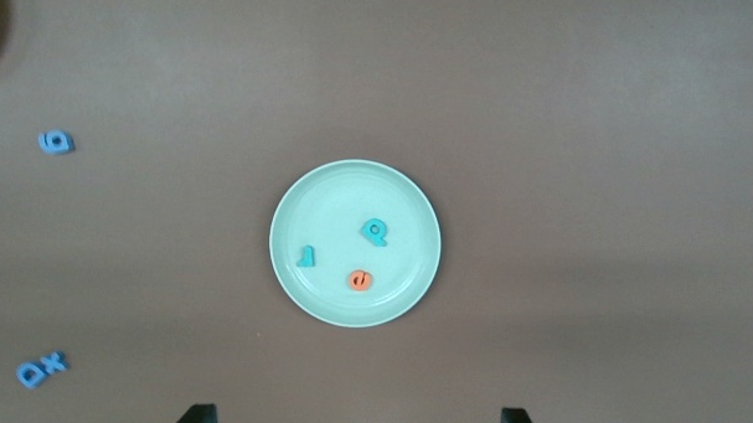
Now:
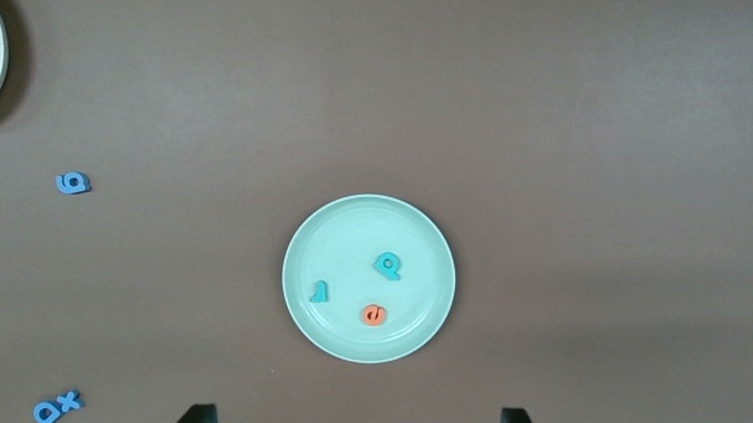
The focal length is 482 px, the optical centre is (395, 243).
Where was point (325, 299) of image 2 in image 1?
[312, 264]
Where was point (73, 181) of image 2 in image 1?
[56, 140]
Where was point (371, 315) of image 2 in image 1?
[357, 280]
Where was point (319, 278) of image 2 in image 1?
[306, 243]
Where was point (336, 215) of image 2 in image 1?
[324, 180]
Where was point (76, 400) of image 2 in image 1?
[61, 361]
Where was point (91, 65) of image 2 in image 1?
[74, 20]
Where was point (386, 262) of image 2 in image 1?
[373, 228]
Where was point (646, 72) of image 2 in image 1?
[633, 45]
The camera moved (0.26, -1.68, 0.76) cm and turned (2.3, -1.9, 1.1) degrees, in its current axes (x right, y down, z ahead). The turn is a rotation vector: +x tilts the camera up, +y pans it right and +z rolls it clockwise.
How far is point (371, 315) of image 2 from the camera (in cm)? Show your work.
In image 1: (357, 280)
Lens distortion: small
Without the rotation = (357, 280) rotated by (-2.3, 1.9, -1.1) degrees = (374, 300)
Disparity in y = 300 - 315 = -15 px
Pixels from centre = 300 - 243 = 57 px
Depth = (focal length · move down - pixels from centre · move ahead) / disparity = (482 · (-1.68) - 57 · 0.76) / (-15) = (-809.76 - 43.32) / (-15) = -853.08 / (-15) = 56.9 cm
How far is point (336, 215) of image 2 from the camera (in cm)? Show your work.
In image 1: (324, 180)
Lens distortion: small
Without the rotation = (324, 180) rotated by (-2.3, 1.9, -1.1) degrees = (340, 201)
Disparity in y = 201 - 215 = -14 px
Pixels from centre = 201 - 243 = -42 px
Depth = (focal length · move down - pixels from centre · move ahead) / disparity = (482 · (-1.68) - (-42) · 0.76) / (-14) = (-809.76 - (-31.92)) / (-14) = -777.84 / (-14) = 55.6 cm
